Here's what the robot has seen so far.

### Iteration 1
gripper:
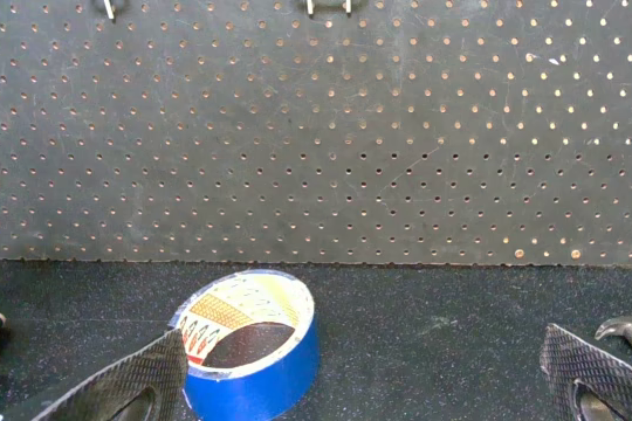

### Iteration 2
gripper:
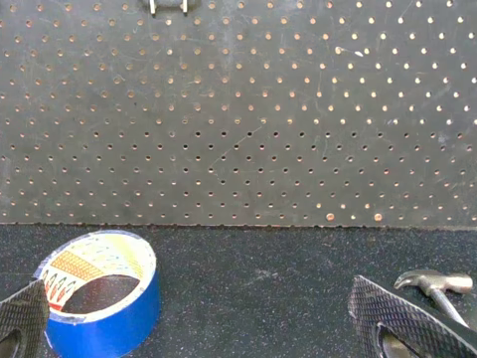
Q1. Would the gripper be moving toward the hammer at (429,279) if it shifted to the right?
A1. Yes.

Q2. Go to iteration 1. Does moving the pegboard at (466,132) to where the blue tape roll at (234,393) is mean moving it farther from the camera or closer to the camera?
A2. Closer.

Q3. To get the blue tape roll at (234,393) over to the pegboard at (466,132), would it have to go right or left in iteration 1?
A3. Right.

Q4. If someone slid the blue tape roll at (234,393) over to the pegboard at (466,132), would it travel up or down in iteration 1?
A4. Up.

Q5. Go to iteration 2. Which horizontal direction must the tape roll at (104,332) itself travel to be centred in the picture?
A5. Right.

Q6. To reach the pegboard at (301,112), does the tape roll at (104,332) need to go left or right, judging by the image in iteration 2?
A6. Right.

